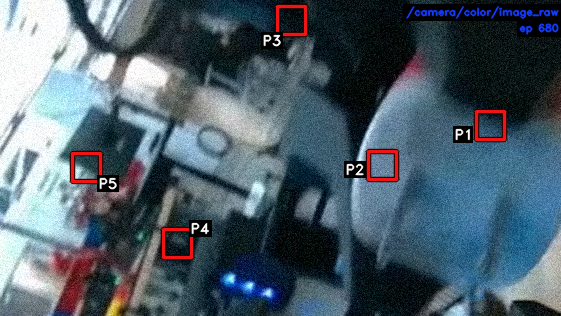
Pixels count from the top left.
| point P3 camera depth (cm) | 17.7 |
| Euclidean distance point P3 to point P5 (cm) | 446.4 |
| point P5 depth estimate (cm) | 444.3 |
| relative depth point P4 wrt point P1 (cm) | 405.2 |
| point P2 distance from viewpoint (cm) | 8.6 |
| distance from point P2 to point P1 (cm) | 1.6 |
